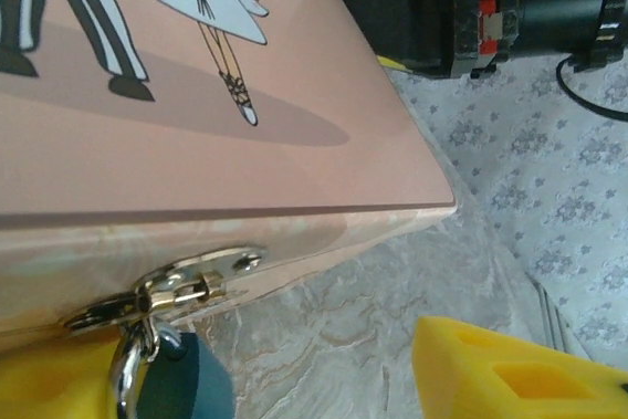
Left or right: in which direction does the metal clasp at 182,282 need to move to be horizontally centred, with the camera kept still? -> right
Should the gripper move down or up in the image if it needs to close in on the metal clasp at 182,282? -> up
Hey, in this wrist-cam shot, is the padlock at 176,398 down or up from the metal clasp at 182,282? -> down
